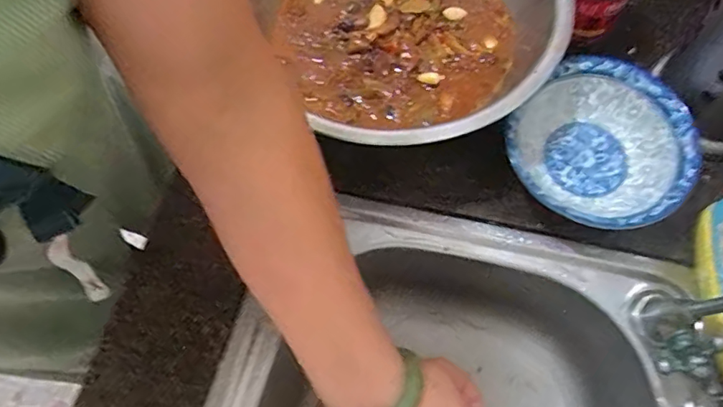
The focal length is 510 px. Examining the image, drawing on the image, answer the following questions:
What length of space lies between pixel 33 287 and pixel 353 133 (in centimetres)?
29.6

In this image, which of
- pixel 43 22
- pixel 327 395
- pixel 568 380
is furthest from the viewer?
pixel 568 380

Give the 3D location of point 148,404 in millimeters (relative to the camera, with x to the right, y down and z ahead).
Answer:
(-150, 143, 399)

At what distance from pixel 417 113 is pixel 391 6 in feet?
0.401

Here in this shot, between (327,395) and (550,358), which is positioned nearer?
(327,395)

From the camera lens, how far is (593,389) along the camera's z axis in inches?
18.52

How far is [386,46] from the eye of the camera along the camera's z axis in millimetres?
450

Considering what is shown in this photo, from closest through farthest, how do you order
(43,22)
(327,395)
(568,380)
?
(43,22) < (327,395) < (568,380)

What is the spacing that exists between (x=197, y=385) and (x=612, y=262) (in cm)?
33.2

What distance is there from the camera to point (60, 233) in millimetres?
416

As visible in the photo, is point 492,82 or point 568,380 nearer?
point 492,82

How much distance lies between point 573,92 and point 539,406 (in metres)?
0.303

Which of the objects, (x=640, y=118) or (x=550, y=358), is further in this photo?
(x=550, y=358)

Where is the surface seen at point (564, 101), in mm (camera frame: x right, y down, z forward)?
(181, -91, 434)

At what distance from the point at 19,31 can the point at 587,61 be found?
1.263 ft

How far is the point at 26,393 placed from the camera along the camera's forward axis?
1.135m

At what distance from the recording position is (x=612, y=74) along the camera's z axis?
41.3 centimetres

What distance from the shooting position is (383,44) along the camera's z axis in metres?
0.452

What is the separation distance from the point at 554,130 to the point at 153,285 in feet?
1.157

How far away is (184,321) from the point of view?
0.413 m

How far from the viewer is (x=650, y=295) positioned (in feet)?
1.276

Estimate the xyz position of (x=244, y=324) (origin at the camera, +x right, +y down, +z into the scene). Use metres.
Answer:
(-0.086, 0.089, 0.406)

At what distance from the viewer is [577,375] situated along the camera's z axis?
0.479 m
